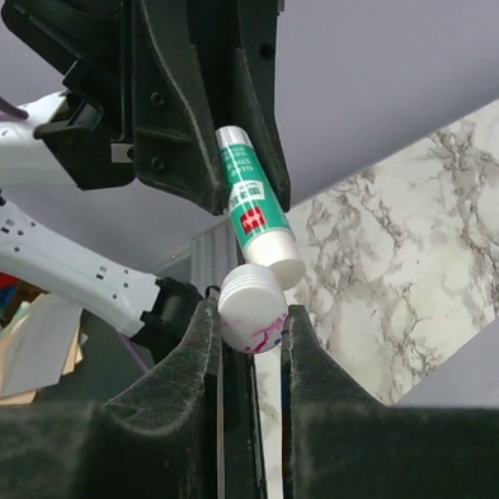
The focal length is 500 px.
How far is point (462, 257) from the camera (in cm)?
58.1
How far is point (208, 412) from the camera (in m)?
0.072
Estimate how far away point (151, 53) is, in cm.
22.3
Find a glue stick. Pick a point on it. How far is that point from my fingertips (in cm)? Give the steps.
Where the fingertips would meet: pixel (263, 314), depth ~ 14.9 cm
Glue stick: pixel (263, 232), depth ~ 16.9 cm
Forward = object depth - fingertip depth = 16.9 - 14.9 = 2.0 cm
Right of the fingertips ~ -0.1 cm
Down from the fingertips ~ -2.5 cm
Distance = sqrt(forward**2 + right**2 + down**2) = sqrt(2.0**2 + (-0.1)**2 + (-2.5)**2) = 3.2 cm
